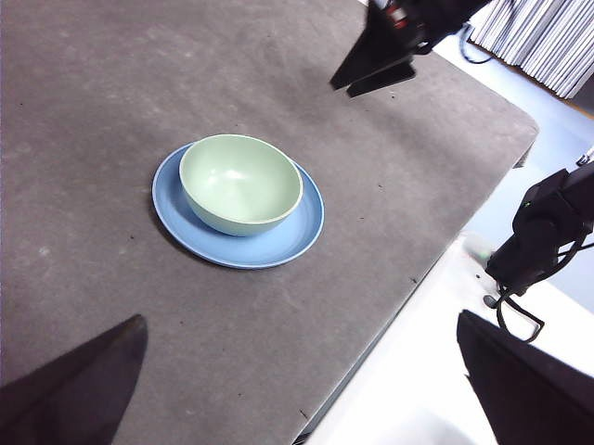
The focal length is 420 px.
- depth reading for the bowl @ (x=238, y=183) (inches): 21
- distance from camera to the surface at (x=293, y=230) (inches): 20
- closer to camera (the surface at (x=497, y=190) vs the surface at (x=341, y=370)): surface at (x=341, y=370)
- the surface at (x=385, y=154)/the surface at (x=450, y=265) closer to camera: surface at (x=450, y=265)
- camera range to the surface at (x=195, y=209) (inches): 17
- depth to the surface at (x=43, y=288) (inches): 15
